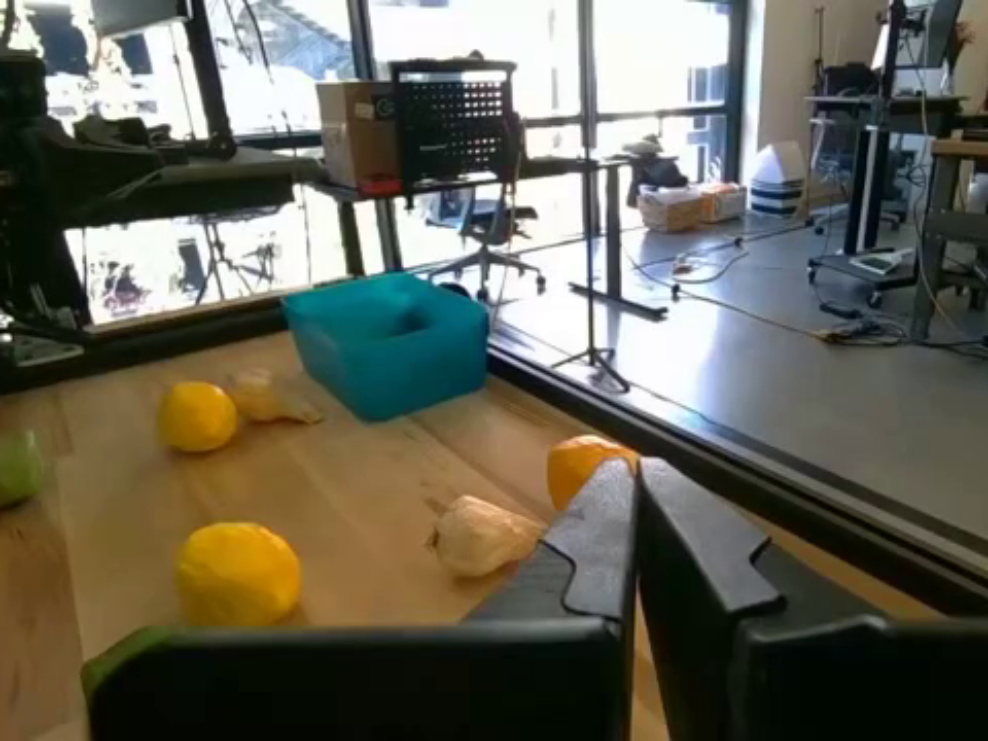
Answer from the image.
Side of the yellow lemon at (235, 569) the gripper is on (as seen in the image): right
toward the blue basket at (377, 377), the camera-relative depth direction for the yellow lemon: farther
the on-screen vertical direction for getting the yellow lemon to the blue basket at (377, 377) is up
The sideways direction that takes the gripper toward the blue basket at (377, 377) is left.
